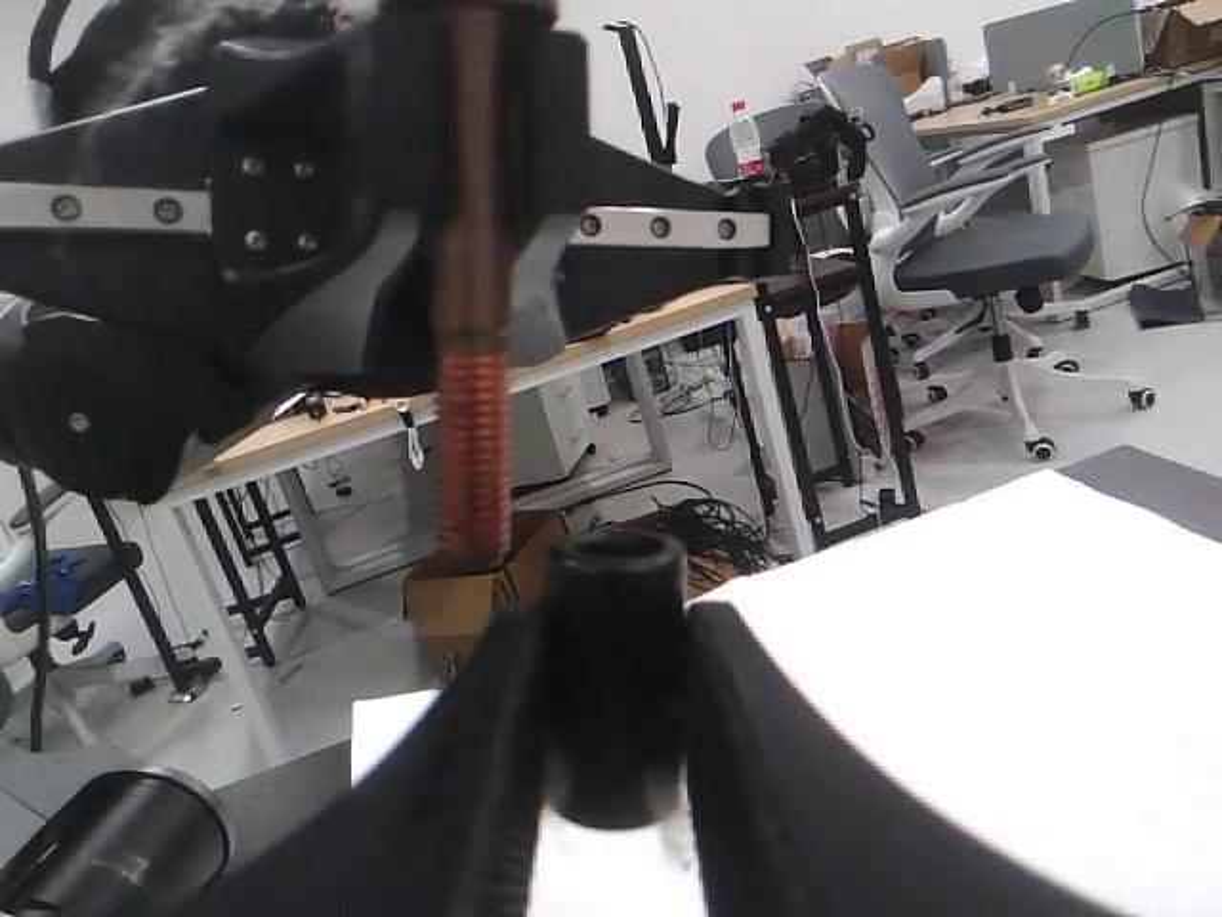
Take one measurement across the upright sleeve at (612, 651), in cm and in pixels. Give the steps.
Physical span ≈ 3.5 cm
Edge pixels: (612, 530), (612, 830)
Span in the image = 830 − 530 = 300 px
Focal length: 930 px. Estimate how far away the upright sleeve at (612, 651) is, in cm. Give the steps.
Distance = focal length × physical span ÷ span in the image = 930 × 3.5 ÷ 300 = 10.8 cm
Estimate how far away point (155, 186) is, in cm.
16.7
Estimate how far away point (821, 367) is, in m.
2.454
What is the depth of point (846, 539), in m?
2.265
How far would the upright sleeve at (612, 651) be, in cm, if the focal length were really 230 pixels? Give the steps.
Distance = focal length × physical span ÷ span in the image = 230 × 3.5 ÷ 300 = 2.7 cm
